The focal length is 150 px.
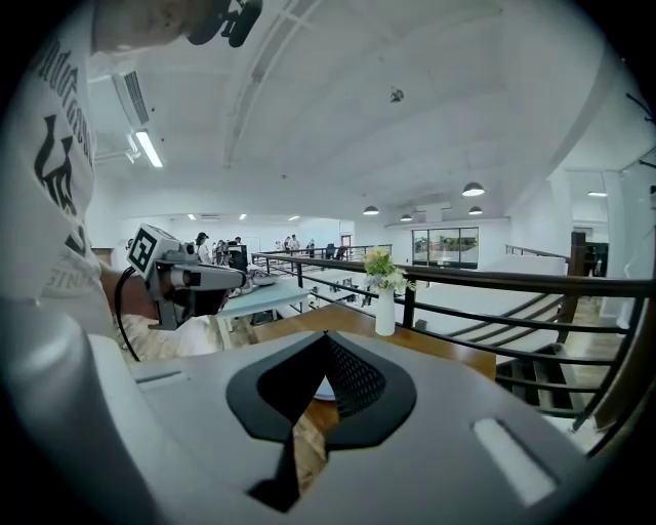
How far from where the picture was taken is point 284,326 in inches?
31.37

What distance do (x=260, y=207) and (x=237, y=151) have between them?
173.2 centimetres

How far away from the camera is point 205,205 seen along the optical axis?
351.1 centimetres

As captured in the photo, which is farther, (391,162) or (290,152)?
(391,162)

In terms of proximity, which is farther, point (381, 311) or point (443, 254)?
point (443, 254)

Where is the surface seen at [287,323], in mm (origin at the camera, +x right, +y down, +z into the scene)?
(-240, 387, 833)

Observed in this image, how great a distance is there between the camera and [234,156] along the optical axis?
2.995 m

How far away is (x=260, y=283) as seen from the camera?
1.539 m

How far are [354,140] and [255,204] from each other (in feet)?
10.493

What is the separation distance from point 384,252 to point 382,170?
4.775 metres

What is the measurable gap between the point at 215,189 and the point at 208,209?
2.006 ft

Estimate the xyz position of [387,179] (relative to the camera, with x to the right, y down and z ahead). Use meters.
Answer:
(2.030, -2.640, 4.837)

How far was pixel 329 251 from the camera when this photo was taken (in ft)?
20.467

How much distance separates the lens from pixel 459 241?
5.498 meters

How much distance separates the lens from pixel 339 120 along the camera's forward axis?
2.470 m

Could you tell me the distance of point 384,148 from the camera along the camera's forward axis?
3292 mm

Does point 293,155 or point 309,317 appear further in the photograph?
point 293,155
